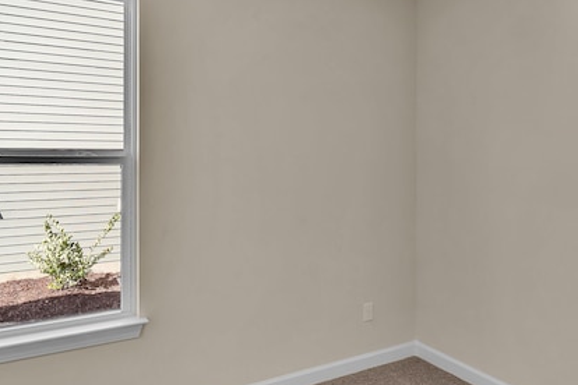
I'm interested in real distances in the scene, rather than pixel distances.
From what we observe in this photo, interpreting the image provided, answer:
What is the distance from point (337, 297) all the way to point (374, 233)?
1.59 feet

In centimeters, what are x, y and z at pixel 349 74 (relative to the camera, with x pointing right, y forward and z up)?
(39, 311, 76)

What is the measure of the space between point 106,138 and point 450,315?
2.32 meters

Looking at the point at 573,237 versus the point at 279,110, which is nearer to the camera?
the point at 573,237

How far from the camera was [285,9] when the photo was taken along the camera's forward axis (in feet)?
9.41

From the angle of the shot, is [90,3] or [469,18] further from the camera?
[469,18]

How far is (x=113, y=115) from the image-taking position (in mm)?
2511

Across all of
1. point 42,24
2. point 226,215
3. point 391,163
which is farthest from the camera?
point 391,163

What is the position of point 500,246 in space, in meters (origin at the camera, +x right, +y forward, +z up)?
(1.23, 2.82, -0.31)

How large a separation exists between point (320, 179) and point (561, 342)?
1.59 m

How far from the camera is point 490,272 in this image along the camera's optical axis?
9.48 feet

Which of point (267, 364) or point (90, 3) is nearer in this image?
point (90, 3)

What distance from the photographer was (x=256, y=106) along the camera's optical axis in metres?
2.83

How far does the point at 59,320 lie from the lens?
8.14 feet

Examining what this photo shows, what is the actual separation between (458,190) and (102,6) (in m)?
2.27

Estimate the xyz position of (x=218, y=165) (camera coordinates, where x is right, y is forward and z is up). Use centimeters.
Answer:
(-38, 275, 15)

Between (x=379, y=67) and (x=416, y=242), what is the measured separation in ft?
4.07

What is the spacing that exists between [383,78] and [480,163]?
2.81 feet

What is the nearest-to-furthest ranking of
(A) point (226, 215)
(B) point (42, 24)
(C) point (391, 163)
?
(B) point (42, 24)
(A) point (226, 215)
(C) point (391, 163)

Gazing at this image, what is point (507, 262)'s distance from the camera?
2777mm

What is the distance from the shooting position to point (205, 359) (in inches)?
111

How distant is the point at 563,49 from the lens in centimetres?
237

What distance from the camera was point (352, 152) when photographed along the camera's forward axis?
3161mm
